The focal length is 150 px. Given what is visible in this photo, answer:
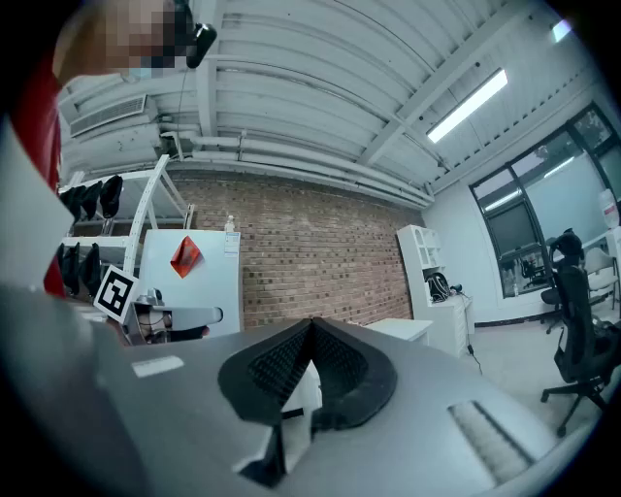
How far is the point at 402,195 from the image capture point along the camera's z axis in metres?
2.08

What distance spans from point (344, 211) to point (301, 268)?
96.3cm

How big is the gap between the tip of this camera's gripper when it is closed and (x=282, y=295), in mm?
1229

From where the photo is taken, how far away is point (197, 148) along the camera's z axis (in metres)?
1.08

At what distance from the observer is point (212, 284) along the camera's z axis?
0.57m

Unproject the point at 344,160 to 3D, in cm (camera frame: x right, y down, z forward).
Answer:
(36.7, -97.2, 148.3)

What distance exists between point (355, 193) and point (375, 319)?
171.0 centimetres

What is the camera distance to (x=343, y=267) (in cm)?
156.7

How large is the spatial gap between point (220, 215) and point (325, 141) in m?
1.49

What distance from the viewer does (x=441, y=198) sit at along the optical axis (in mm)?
2198

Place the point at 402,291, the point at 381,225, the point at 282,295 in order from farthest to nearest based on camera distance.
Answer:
1. the point at 381,225
2. the point at 402,291
3. the point at 282,295

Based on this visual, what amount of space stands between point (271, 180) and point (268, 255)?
91.3 cm

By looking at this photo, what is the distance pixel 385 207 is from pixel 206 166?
101.52 inches

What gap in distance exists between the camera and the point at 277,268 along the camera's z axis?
4.302 feet

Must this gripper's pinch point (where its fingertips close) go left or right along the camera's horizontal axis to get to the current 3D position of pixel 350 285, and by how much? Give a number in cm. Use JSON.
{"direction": "right", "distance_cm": 42.5}

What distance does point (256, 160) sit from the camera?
131.1cm

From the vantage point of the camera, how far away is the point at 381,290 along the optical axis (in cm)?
166.2

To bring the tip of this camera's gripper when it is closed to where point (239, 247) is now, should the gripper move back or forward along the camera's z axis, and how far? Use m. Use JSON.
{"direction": "forward", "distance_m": 0.568}

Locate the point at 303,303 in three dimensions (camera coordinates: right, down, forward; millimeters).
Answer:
(-83, 517, 1290)

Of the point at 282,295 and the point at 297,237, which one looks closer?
the point at 282,295

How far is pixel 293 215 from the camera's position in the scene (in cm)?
154.1

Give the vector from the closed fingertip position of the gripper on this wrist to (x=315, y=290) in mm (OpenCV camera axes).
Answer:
(42, 367, 1267)

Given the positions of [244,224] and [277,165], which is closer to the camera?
[244,224]

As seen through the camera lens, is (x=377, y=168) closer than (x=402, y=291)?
No

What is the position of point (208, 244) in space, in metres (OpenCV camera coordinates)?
(-0.500, -0.014, 0.616)

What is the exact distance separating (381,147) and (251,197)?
1.61 meters

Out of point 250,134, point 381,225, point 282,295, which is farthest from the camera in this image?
point 381,225
